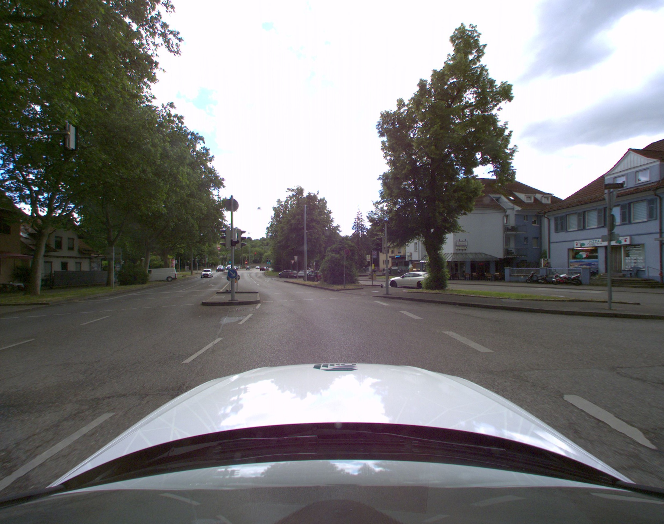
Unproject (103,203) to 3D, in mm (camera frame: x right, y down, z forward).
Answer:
(-19323, -4890, 22059)

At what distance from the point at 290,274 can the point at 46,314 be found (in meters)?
35.8

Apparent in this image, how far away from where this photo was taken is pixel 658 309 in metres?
9.13

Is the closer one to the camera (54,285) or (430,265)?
(430,265)

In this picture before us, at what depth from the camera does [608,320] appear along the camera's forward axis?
750cm

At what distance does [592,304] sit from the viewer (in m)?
10.1

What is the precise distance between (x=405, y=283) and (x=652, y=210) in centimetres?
1870

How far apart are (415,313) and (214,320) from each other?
6448mm

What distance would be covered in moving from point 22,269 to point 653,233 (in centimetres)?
5054

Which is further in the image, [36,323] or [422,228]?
[422,228]

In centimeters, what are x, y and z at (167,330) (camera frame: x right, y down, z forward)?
(-419, 174, 663)

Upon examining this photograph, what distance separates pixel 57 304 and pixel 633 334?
22.1 metres

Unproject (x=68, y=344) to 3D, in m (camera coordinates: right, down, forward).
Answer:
(-5.62, 1.74, 5.53)

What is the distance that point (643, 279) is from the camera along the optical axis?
19.3m

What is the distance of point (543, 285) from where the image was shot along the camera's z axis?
21.7 meters

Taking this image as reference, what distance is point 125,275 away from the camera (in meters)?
27.7

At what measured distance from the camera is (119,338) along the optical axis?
594cm

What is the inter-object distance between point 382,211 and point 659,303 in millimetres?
13332

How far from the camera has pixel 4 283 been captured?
2022 centimetres

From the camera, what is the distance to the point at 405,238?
16.1m

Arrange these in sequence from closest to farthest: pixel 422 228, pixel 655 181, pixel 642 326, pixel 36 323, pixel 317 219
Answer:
pixel 642 326 → pixel 36 323 → pixel 422 228 → pixel 655 181 → pixel 317 219

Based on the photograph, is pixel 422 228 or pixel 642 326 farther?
pixel 422 228

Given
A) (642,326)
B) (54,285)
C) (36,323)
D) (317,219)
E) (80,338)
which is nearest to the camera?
(80,338)
